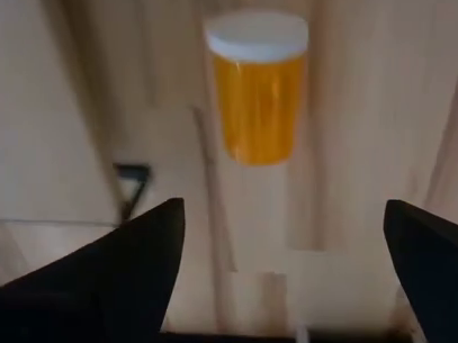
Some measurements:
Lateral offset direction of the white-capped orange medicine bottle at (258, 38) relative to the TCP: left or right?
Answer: left
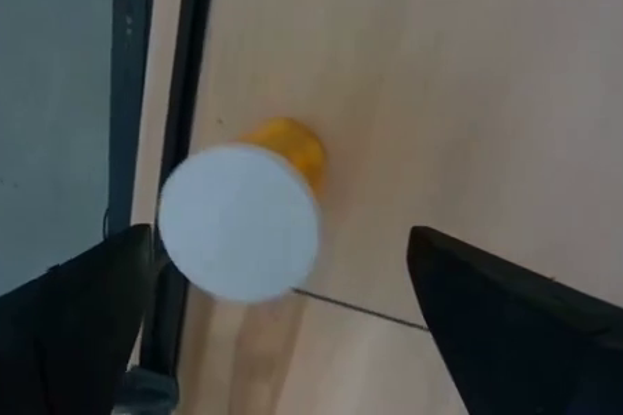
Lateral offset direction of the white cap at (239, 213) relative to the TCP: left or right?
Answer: left
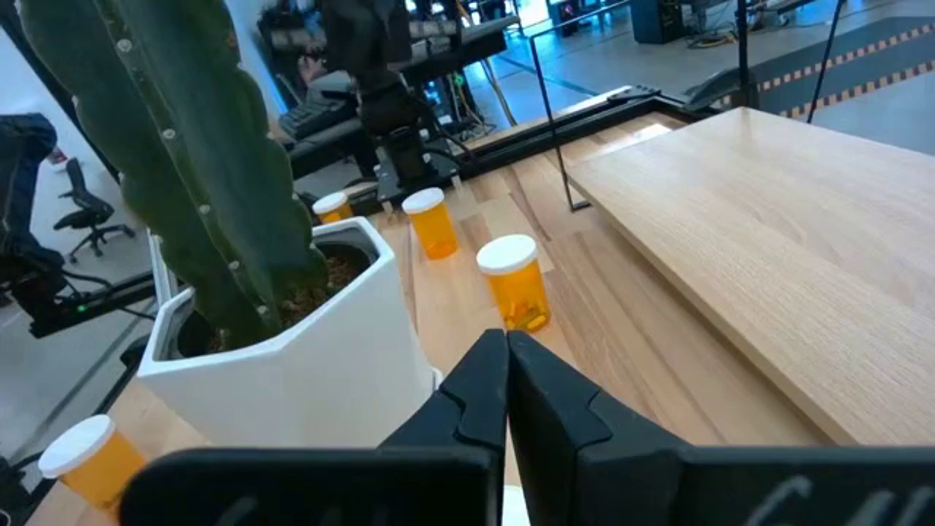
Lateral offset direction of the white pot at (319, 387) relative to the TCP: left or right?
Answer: left
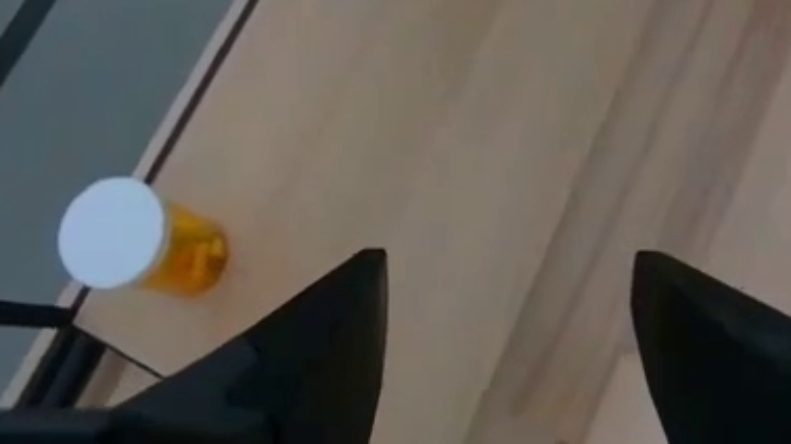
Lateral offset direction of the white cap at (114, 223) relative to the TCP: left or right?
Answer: left
